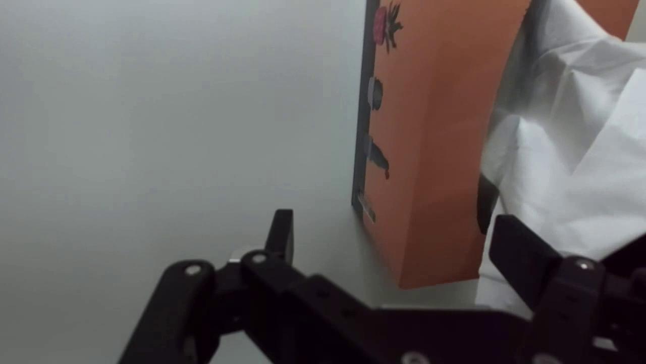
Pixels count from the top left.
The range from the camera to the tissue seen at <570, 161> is 174 mm.
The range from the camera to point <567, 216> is 168 mm.
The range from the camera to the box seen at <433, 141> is 208 mm.
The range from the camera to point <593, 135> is 164 mm.
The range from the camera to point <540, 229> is 177 mm.
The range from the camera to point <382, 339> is 74 mm.
